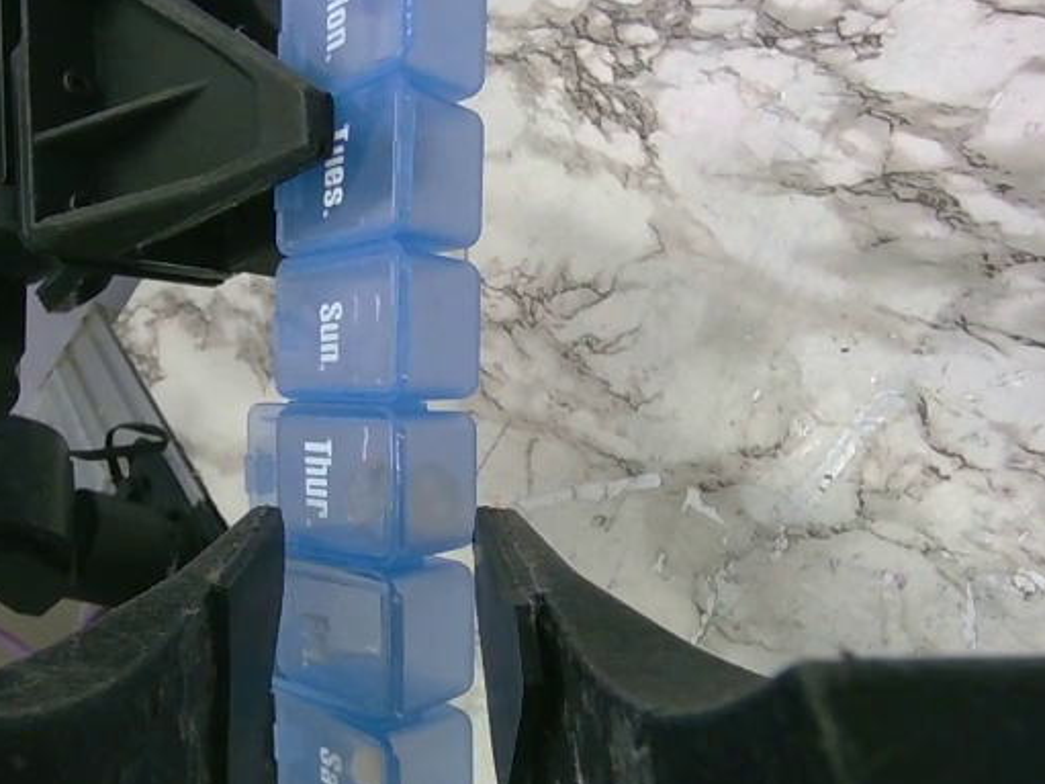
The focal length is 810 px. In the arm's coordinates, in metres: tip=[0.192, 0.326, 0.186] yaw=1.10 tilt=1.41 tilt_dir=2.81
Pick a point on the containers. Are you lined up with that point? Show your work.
Containers: pixel (373, 318)
Where the gripper would land if it went straight down: (380, 522)
Error right in the image ~ 0.017 m
Error up in the image ~ 0.027 m
Image right, in the arm's axes = (cos(yaw), sin(yaw)) = (cos(1.10), sin(1.10)) = (0.454, 0.891)
Image up, in the arm's axes = (-sin(yaw), cos(yaw)) = (-0.891, 0.454)
Move = error right * image right + error up * image up = 0.017 * (0.454, 0.891) + 0.027 * (-0.891, 0.454) = (-0.016, 0.027) m
New position = tip + move = (0.192, 0.326) + (-0.016, 0.027) = (0.176, 0.353) m
Length of the move = sqrt((-0.016)**2 + 0.027**2) = 0.031 m
Lined up (within 0.02 m)? 0.031 >= 0.02, so no
